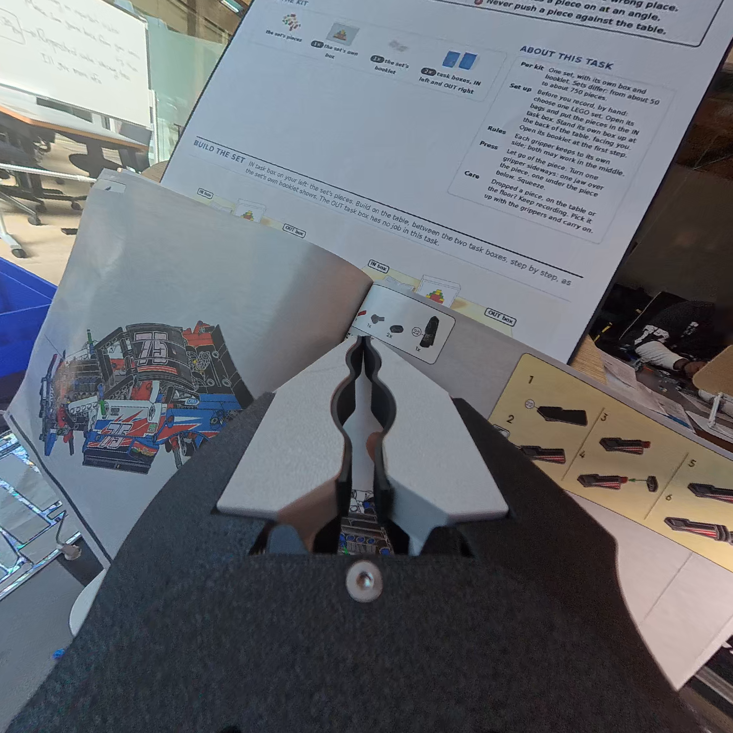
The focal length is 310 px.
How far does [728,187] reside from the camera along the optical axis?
2425 millimetres

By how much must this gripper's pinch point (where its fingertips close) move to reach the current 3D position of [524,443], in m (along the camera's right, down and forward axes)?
(0.075, 0.051, -0.007)

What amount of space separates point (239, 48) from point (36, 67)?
2871 mm

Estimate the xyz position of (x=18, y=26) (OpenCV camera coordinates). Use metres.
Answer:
(-1.907, -1.859, 1.684)

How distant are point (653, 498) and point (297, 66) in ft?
1.087

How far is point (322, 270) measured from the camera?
0.153 meters

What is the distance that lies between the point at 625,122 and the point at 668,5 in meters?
0.066

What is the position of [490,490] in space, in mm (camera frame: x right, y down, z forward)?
(27, 27, 68)

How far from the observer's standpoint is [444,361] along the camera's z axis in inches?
5.66

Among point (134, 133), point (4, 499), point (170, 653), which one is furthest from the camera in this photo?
point (134, 133)

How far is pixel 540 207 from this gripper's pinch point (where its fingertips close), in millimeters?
114

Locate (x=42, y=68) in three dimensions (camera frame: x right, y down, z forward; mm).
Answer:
(-1911, -1758, 1815)

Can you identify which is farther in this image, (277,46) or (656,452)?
(277,46)

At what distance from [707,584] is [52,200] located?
4.618 metres

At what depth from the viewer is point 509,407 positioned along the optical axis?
0.144 meters

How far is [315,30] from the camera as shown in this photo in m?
0.202

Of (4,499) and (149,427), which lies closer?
(149,427)

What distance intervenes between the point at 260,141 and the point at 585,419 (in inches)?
9.86

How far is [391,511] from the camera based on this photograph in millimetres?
76

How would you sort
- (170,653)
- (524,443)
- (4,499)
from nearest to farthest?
(170,653)
(524,443)
(4,499)

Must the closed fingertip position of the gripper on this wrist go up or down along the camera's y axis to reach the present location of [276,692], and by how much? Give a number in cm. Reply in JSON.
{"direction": "down", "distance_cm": 5.6}

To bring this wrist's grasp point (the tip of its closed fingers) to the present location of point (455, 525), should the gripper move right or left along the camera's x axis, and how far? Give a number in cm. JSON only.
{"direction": "right", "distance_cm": 1.8}

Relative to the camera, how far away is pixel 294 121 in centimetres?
19.7

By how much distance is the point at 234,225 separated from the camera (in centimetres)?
16.8

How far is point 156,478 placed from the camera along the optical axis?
0.158m

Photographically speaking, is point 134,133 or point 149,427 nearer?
point 149,427

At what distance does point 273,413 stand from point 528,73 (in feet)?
0.743
